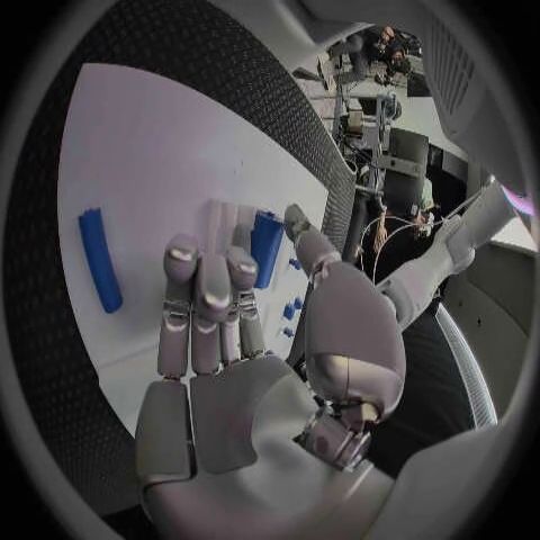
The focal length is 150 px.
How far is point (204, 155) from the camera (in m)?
0.102
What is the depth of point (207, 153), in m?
0.103
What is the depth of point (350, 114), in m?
0.895
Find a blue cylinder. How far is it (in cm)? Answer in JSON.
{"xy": [267, 235], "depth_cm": 13.9}
